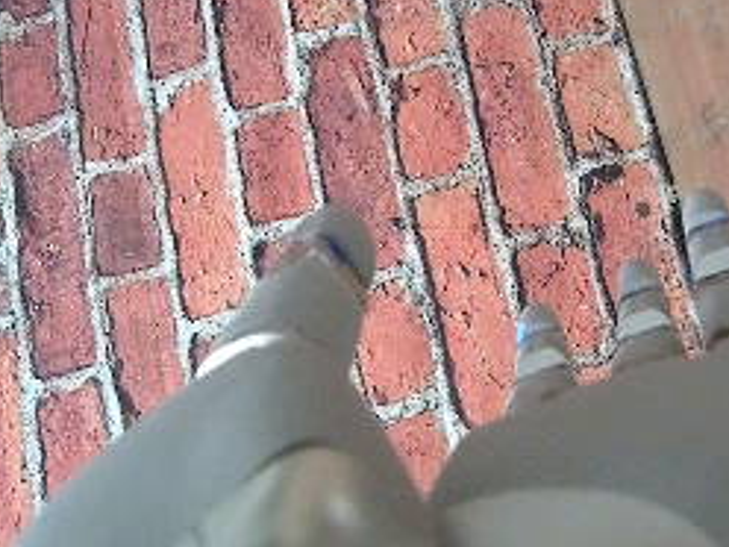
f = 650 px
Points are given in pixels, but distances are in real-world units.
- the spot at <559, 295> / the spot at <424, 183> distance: 13.9 centimetres
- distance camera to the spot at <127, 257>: 62.5 centimetres
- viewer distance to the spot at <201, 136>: 61.0 centimetres
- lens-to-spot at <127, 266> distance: 62.4 centimetres
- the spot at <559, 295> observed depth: 49.5 centimetres
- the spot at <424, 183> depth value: 53.9 centimetres
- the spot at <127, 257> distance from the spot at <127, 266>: 0.7 centimetres
